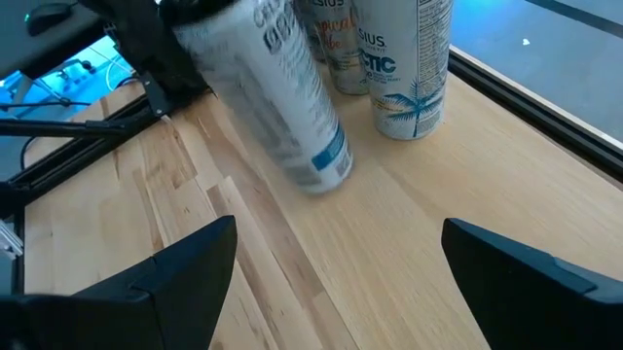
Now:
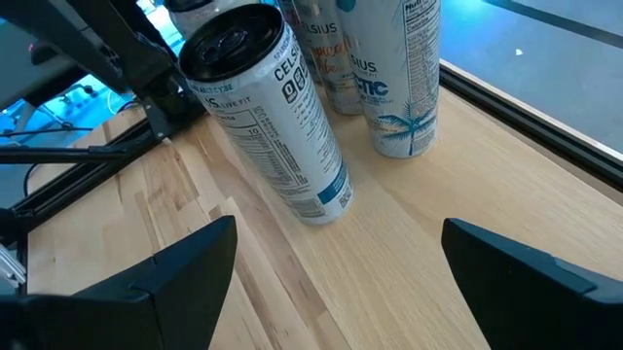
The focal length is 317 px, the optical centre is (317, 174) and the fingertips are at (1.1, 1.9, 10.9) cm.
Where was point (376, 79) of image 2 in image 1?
[384, 54]
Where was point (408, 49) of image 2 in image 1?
[419, 22]
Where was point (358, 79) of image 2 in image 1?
[365, 54]
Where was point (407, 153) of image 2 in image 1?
[411, 134]
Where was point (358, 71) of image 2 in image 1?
[365, 46]
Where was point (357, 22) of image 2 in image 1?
out of view
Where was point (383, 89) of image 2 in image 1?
[390, 66]
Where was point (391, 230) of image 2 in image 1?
[391, 211]
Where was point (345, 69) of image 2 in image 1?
[350, 45]
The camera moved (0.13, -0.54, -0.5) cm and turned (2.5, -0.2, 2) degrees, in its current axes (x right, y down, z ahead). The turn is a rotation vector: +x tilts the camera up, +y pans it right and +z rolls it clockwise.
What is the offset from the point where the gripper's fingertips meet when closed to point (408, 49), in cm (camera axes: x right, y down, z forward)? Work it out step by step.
Match in image 1: (419, 22)
Lens distortion: small
With the camera's turn undone = (419, 22) rotated by (-2.5, 0.2, -2) degrees = (413, 35)
Disparity in y = 35 - 49 = -14 px
Pixels from centre = 35 - 174 = -139 px
Depth = (focal length * move down - pixels from centre * move ahead) / disparity = (317 * (-0.54) - (-139) * (-0.5)) / (-14) = (-171.18 - 69.5) / (-14) = -240.68 / (-14) = 17.2 cm
Right of the camera = (x - centre x) * depth / focal length = (408 - 317) * 17.2 / 317 = 4.9 cm
Down from the camera = (y - centre y) * depth / focal length = (49 - 174) * 17.2 / 317 = -6.8 cm
Offset = (right, down, depth) - fingertips = (4.9, -6.8, 17.2) - (1.1, 1.9, 10.9) = (3.8, -8.7, 6.3) cm
Between the fingers? no
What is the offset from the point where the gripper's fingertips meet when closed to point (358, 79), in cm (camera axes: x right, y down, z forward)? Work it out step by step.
Match in image 1: (365, 54)
Lens distortion: small
With the camera's turn undone = (365, 54) rotated by (-2.5, 0.2, -2) degrees = (361, 68)
Disparity in y = 68 - 79 = -11 px
Pixels from centre = 68 - 174 = -106 px
Depth = (focal length * move down - pixels from centre * move ahead) / disparity = (317 * (-0.54) - (-106) * (-0.5)) / (-11) = (-171.18 - 53) / (-11) = -224.18 / (-11) = 20.4 cm
Right of the camera = (x - centre x) * depth / focal length = (358 - 317) * 20.4 / 317 = 2.6 cm
Down from the camera = (y - centre y) * depth / focal length = (79 - 174) * 20.4 / 317 = -6.1 cm
Offset = (right, down, depth) - fingertips = (2.6, -6.1, 20.4) - (1.1, 1.9, 10.9) = (1.5, -8.0, 9.5) cm
Between the fingers? no
